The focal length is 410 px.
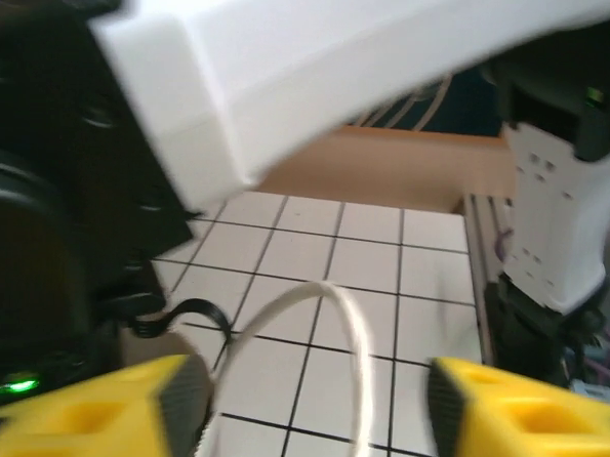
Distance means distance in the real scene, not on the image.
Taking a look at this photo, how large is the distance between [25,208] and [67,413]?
37 millimetres

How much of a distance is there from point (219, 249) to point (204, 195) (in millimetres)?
527

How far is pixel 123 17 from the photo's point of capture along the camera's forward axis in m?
0.072

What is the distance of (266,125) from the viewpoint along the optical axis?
4.00 inches

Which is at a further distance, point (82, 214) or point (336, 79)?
point (336, 79)

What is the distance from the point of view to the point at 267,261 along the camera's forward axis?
0.594 m

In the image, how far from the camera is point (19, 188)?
2.68 inches

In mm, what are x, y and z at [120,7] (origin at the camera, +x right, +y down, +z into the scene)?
(-33, -40, 72)

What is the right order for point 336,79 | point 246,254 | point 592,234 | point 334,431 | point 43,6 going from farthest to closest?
point 246,254 → point 334,431 → point 592,234 → point 336,79 → point 43,6

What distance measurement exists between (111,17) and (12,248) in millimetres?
44

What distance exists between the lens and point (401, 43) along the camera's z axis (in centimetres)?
11.3

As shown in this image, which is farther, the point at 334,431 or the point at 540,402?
the point at 334,431

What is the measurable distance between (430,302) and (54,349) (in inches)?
19.44

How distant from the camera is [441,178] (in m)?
0.704

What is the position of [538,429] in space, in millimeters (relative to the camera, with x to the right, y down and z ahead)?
(40, 35, 69)

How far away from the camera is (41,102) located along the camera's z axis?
7.1cm

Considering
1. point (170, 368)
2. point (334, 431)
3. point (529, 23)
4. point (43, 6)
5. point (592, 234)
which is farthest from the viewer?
point (334, 431)

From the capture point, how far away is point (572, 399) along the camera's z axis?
0.230 feet

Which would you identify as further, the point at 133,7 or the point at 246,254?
the point at 246,254

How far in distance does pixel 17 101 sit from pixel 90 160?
0.015m

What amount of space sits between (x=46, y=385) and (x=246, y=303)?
0.435 metres

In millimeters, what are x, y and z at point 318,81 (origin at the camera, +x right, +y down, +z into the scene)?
(3, -38, 105)

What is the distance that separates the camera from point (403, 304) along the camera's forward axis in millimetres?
529
